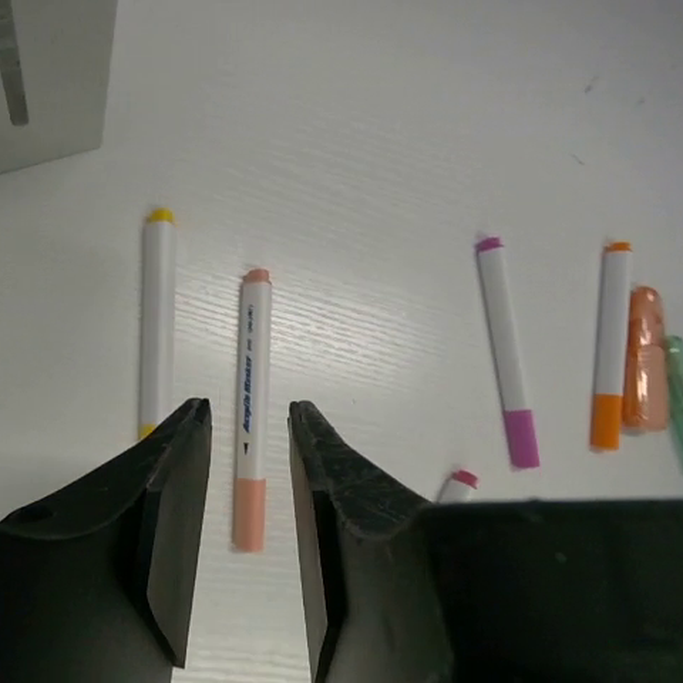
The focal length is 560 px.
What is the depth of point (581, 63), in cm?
34.5
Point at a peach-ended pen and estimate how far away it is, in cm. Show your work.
Location: (248, 534)
Edges: (248, 551), (256, 269)
Span in pixels = √((256 - 248)² + (551 - 269)²) = 282 px
Physical span ≈ 12.2 cm
Distance from the camera = focal length · physical span / span in pixels = 560 · 12.2 / 282 = 24.2 cm
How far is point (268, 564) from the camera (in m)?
0.240
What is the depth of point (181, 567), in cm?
10.1
